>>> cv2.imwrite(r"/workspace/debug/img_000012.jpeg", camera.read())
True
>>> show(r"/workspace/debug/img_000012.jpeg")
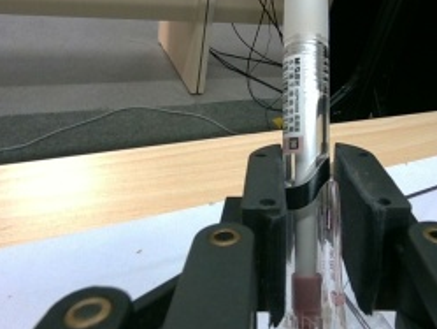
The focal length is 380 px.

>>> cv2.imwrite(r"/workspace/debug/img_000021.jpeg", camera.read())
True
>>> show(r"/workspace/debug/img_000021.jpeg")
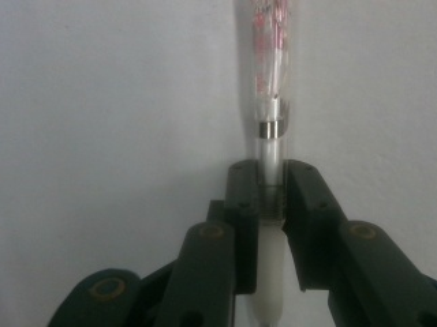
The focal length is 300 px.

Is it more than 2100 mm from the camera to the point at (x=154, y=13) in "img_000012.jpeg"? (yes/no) No.
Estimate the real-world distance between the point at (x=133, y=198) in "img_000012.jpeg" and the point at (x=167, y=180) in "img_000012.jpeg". 32 mm.
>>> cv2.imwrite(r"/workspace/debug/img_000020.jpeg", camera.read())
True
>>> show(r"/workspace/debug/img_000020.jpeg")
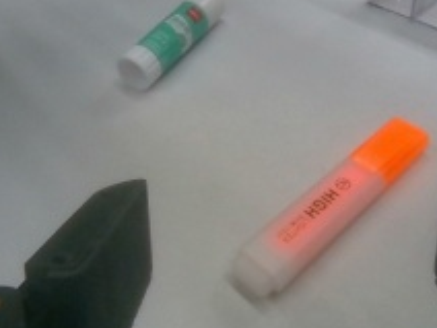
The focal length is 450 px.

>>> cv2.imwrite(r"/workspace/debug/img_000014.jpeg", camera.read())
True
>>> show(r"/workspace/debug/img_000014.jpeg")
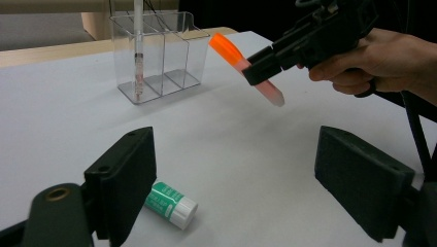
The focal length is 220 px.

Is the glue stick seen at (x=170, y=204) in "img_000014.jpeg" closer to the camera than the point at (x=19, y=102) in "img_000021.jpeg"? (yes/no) No.
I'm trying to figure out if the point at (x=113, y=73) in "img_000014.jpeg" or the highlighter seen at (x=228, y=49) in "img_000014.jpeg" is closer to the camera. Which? The highlighter seen at (x=228, y=49) in "img_000014.jpeg".
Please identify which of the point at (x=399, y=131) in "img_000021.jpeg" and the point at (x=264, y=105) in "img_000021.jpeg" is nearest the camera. The point at (x=264, y=105) in "img_000021.jpeg".
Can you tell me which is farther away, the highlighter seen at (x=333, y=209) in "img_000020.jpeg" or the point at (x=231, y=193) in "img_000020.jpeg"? The point at (x=231, y=193) in "img_000020.jpeg".
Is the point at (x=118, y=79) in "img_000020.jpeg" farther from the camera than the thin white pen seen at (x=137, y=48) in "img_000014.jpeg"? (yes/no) Yes.
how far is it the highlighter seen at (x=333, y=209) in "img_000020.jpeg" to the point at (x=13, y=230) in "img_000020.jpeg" 159 mm.
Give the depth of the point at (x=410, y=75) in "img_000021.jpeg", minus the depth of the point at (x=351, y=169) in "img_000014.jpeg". 30 mm.
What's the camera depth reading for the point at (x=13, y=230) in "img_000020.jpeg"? 233 mm.
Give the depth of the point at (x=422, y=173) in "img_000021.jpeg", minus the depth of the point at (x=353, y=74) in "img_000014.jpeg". -131 mm.
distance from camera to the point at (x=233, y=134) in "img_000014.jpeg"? 310 mm.
